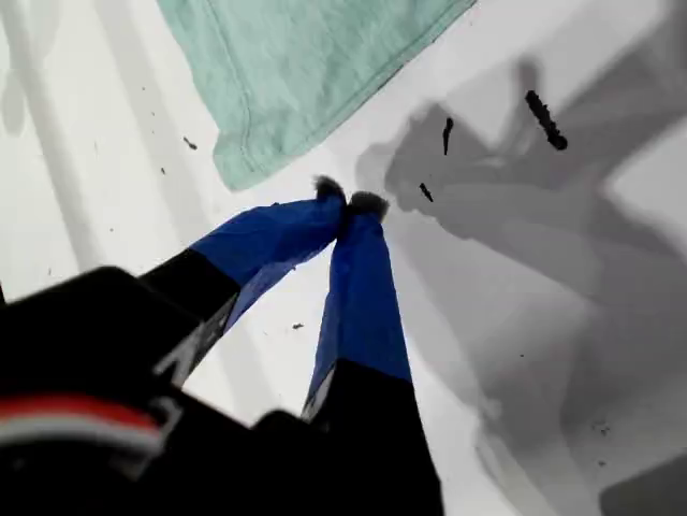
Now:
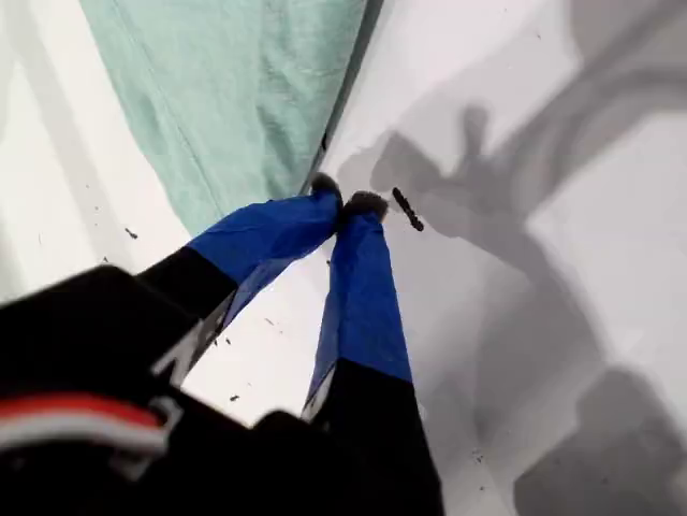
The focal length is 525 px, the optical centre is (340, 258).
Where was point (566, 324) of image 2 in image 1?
out of view
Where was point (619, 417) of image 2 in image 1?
out of view
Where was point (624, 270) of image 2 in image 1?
out of view
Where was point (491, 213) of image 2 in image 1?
[649, 122]
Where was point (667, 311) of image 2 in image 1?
out of view
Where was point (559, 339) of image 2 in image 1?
out of view
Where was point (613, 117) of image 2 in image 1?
out of view
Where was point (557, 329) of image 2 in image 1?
out of view
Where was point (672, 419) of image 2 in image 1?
out of view
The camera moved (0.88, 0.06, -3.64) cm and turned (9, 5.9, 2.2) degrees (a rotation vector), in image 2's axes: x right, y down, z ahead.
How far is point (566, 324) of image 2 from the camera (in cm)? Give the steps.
Match in image 1: out of view, so can't triangulate
Depth by eye ≈ 16.2 cm
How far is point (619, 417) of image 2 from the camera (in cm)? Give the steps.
Match in image 1: out of view, so can't triangulate
Depth by eye ≈ 15.8 cm
